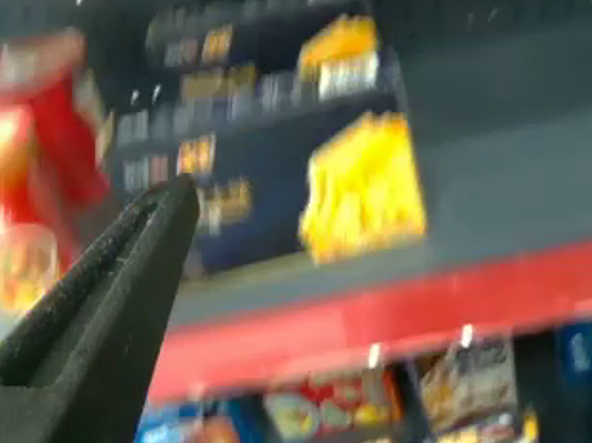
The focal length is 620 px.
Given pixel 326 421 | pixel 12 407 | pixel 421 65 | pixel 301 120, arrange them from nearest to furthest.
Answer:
pixel 12 407 → pixel 301 120 → pixel 421 65 → pixel 326 421

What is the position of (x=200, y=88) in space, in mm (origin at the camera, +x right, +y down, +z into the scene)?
(-68, -96, 472)

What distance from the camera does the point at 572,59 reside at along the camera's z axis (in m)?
0.48

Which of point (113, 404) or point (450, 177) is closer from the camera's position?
point (113, 404)

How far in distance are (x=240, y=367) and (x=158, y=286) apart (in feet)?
0.91

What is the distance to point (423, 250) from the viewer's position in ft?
1.18

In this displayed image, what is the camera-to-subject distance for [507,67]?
0.50 meters

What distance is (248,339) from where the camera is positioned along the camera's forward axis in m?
0.37

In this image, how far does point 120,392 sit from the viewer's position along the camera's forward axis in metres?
0.09

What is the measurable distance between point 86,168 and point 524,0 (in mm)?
394

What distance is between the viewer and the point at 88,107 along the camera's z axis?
491mm

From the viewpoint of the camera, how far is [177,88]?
48.2cm

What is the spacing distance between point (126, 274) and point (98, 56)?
0.53 m

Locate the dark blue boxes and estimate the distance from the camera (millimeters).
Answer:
[276, 187], 345 millimeters

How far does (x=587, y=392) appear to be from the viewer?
671 millimetres

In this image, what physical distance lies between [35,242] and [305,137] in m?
0.18

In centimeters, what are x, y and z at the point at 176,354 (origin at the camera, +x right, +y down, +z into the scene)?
(-6.9, 7.9, 37.8)

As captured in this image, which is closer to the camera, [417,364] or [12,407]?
[12,407]
